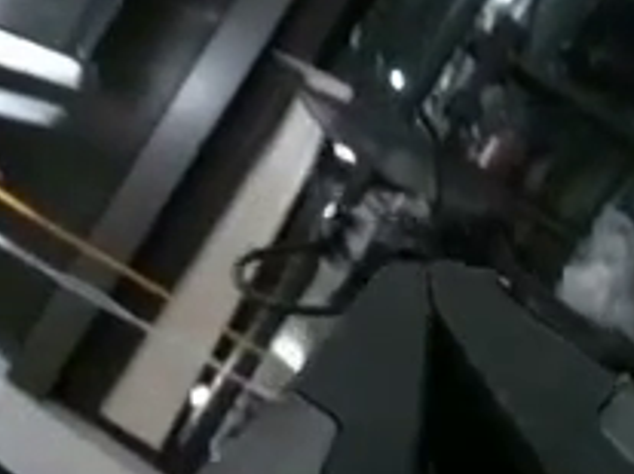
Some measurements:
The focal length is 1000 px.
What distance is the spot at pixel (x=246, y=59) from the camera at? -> 346 cm.
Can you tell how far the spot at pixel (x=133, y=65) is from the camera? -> 351 cm.
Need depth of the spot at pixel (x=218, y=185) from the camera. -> 355 cm.
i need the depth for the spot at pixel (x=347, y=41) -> 364 cm.
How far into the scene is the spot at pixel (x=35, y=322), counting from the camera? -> 359 cm.
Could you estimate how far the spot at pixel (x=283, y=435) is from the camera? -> 7 cm.
